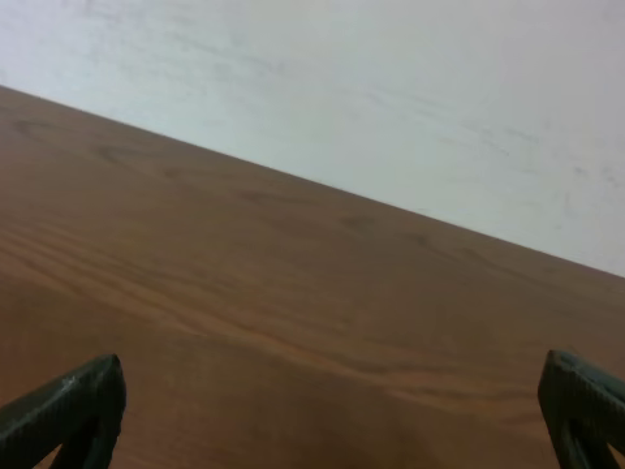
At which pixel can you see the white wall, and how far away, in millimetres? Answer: x=438, y=90, 533 mm
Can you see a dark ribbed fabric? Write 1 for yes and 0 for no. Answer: 0
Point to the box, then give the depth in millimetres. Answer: I can't find the box in this picture.
